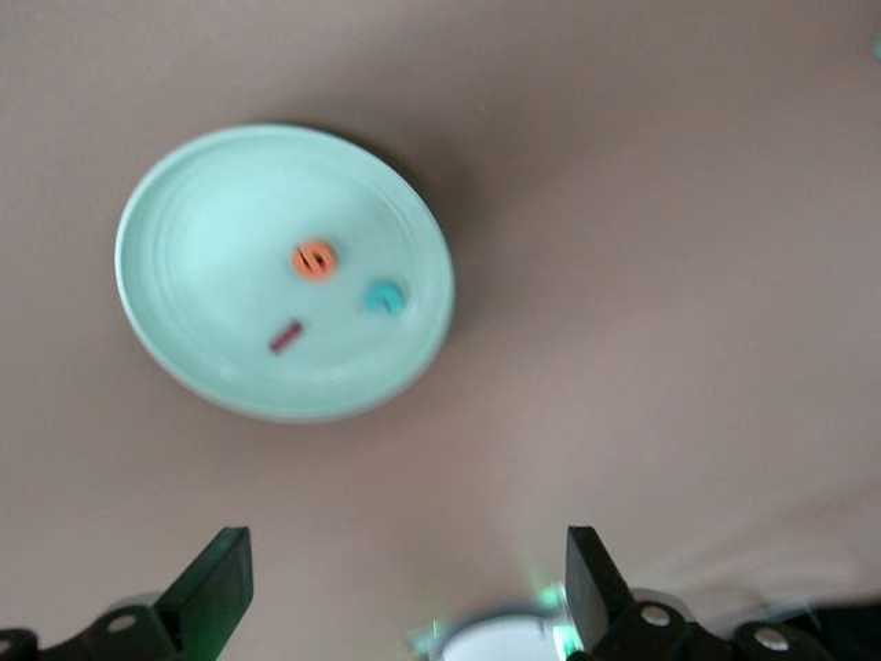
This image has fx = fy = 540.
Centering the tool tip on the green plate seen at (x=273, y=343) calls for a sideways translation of four inches to the left.
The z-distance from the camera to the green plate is fourteen inches.
